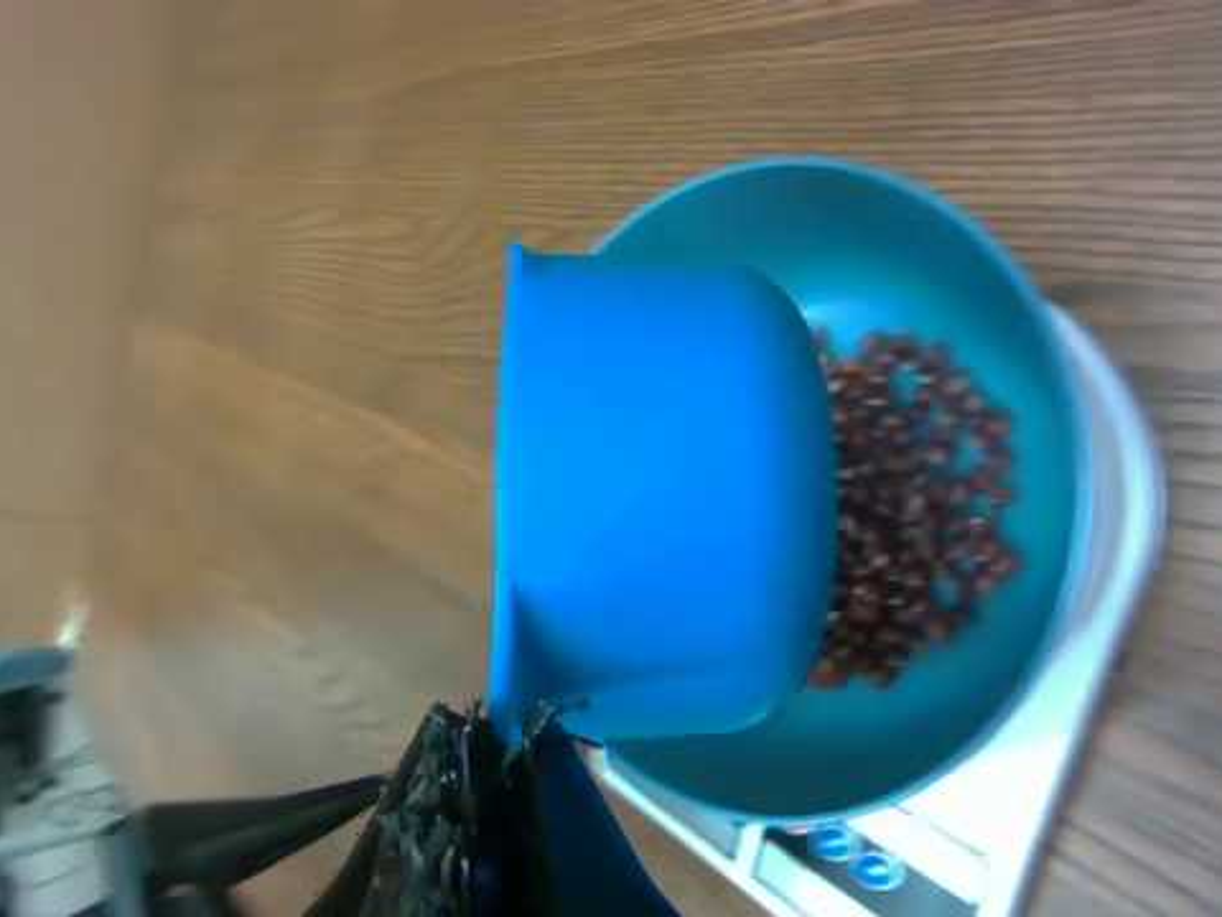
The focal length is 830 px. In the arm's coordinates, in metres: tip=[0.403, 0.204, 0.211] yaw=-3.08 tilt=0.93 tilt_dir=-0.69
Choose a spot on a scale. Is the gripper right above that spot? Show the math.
Scale: pixel (933, 857)
Spot straight below the gripper: (967, 663)
Error right in the image ≈ -0.023 m
Error up in the image ≈ -0.059 m
Image right, in the arm's axes = (cos(yaw), sin(yaw)) = (cos(-3.08), sin(-3.08)) = (-0.998, -0.062)
Image up, in the arm's axes = (-sin(yaw), cos(yaw)) = (0.062, -0.998)
Move = error right × image right + error up × image up = -0.023 × (-0.998, -0.062) + (-0.059) × (0.062, -0.998) = (0.019, 0.060) m
New position = tip + move = (0.403, 0.204) + (0.019, 0.060) = (0.422, 0.264) m
Length of the move = √(0.019² + 0.060²) = 0.063 m
Lined up (within 0.02 m)? 0.063 ≥ 0.02, so no
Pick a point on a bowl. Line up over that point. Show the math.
Bowl: pixel (882, 258)
Spot straight below the gripper: (967, 663)
Error right in the image ≈ -0.011 m
Error up in the image ≈ 0.110 m
Image right, in the arm's axes = (cos(yaw), sin(yaw)) = (cos(-3.08), sin(-3.08)) = (-0.998, -0.062)
Image up, in the arm's axes = (-sin(yaw), cos(yaw)) = (0.062, -0.998)
Move = error right × image right + error up × image up = -0.011 × (-0.998, -0.062) + 0.110 × (0.062, -0.998) = (0.018, -0.109) m
New position = tip + move = (0.403, 0.204) + (0.018, -0.109) = (0.421, 0.095) m
Length of the move = √(0.018² + (-0.109)²) = 0.110 m
Lined up before the move (within 0.02 m)? 0.110 ≥ 0.02, so no
